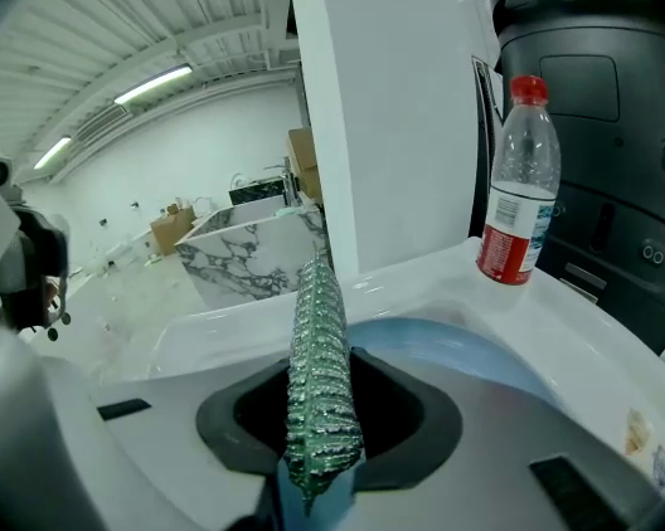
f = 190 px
[INFO] depth at the surface at (423, 264): 249 millimetres
[INFO] real distance the surface at (423, 264) to the surface at (477, 361): 142 millimetres
[INFO] viewer distance to the surface at (477, 324): 169 millimetres
